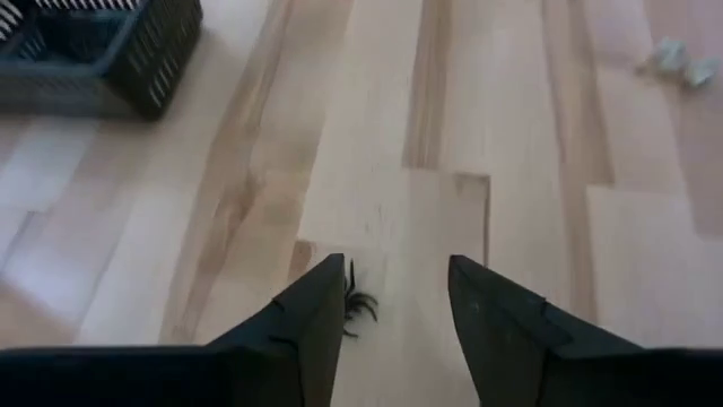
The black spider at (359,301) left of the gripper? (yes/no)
Yes.
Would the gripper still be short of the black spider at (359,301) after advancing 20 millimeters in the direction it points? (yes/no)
Yes.
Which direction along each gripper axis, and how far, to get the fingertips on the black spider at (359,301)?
Left: 12 millimeters / down: 36 millimeters / forward: 36 millimeters.
